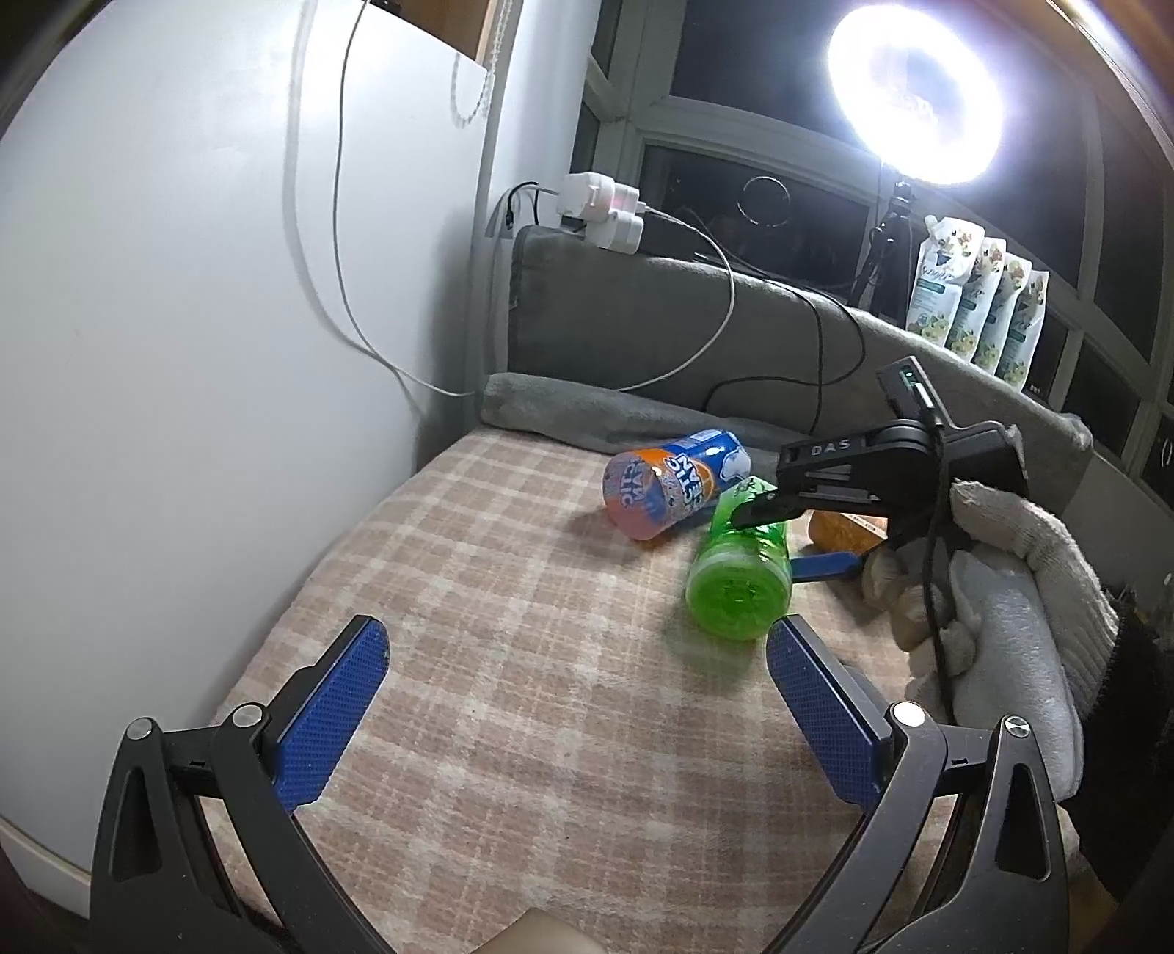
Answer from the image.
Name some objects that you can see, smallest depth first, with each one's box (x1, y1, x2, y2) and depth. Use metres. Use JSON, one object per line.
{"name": "blue orange plastic bottle", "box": [602, 430, 751, 540], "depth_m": 0.319}
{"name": "white power adapter", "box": [558, 172, 647, 254], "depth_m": 0.388}

